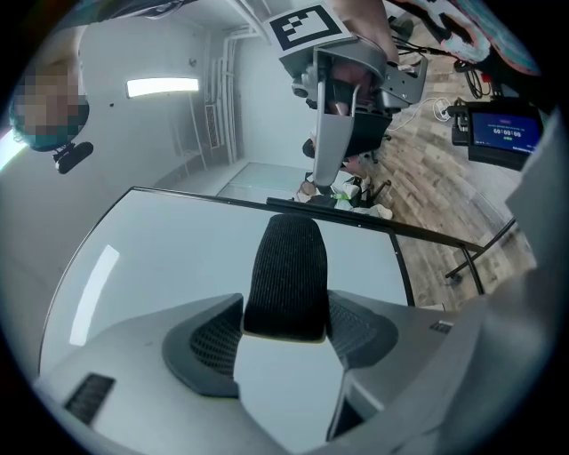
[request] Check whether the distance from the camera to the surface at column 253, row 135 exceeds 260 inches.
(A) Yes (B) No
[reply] B
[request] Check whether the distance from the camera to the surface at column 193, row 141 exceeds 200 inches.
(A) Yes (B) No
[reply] B
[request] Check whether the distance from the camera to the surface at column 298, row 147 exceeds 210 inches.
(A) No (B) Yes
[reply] A
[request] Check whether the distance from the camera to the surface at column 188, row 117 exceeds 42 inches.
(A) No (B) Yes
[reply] B
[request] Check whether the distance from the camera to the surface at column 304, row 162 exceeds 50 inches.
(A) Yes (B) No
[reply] A
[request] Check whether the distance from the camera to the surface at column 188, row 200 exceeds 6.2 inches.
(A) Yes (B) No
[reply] A
